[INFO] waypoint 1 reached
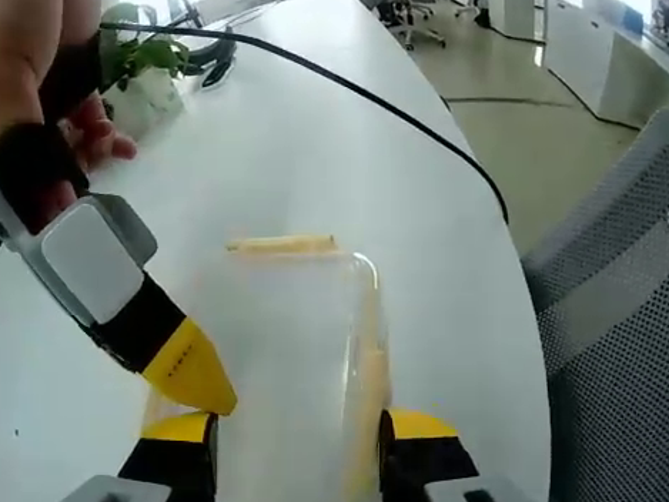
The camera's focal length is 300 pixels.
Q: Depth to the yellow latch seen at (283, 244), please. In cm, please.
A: 26.1
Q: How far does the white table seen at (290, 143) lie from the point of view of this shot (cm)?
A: 34.7
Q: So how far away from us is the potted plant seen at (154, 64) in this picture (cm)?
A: 40.1
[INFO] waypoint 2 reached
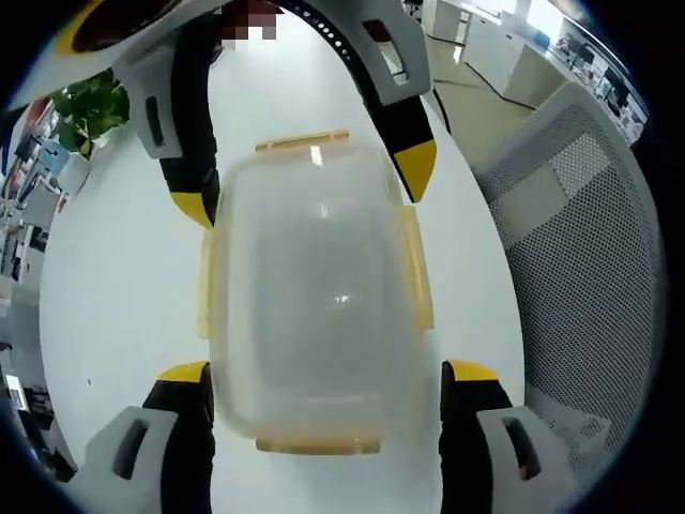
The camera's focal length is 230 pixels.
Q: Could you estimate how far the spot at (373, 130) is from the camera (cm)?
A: 22.7
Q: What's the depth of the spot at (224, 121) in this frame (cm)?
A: 25.6
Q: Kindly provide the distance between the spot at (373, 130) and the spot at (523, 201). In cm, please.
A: 18.5
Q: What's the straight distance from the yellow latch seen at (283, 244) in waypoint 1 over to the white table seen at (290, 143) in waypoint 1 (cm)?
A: 15.2
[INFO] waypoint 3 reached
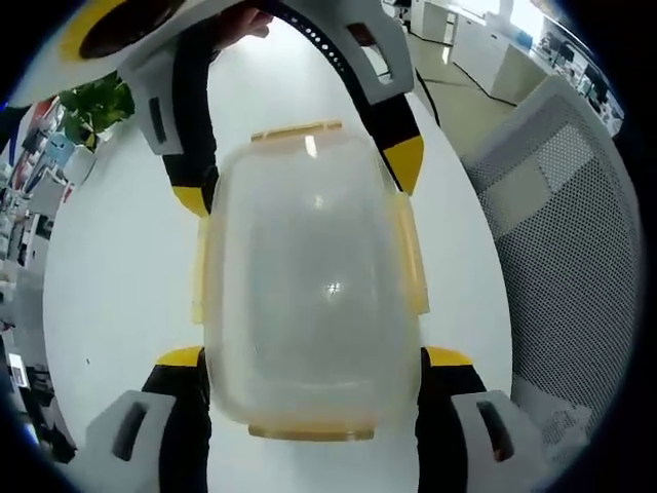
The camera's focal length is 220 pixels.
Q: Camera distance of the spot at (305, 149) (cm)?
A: 13.1
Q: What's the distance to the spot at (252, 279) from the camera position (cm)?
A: 11.9
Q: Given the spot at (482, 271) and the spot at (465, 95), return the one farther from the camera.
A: spot at (465, 95)
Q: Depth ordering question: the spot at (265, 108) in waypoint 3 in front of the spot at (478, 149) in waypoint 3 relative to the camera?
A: no
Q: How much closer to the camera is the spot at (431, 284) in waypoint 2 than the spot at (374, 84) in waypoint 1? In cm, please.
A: 21.9
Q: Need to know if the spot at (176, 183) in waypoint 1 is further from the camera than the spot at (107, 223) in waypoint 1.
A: yes
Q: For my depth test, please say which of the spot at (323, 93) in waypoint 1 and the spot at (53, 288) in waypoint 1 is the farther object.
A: spot at (323, 93) in waypoint 1
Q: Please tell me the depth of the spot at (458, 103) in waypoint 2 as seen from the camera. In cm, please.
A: 127.7
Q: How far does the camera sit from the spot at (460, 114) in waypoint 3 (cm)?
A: 120.3
